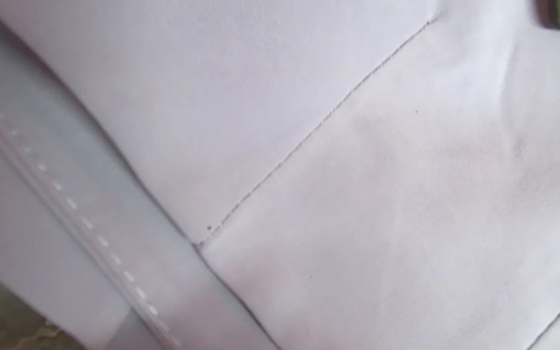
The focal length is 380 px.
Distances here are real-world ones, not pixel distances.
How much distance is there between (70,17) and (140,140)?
1.08 inches

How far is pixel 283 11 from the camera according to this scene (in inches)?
3.94

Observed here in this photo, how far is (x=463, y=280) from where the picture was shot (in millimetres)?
101

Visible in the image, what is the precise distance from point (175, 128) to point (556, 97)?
0.114m

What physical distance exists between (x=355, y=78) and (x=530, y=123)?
0.058m

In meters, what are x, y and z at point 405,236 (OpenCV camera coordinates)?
(0.035, 0.016, 0.101)

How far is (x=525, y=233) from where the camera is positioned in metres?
0.107

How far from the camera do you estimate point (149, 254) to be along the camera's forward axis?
93 millimetres

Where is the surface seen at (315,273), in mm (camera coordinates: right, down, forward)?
(10, 24, 97)

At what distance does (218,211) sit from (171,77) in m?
0.030

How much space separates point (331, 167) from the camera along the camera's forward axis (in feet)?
0.326

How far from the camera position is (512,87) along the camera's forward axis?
0.374ft

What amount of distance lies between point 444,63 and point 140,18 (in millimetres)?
79

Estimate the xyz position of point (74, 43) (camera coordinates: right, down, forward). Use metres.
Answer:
(-0.044, -0.026, 0.092)

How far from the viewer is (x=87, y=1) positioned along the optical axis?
92mm

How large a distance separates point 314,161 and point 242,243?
0.087 feet

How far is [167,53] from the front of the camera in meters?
0.093

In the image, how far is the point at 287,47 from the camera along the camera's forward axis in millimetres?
99
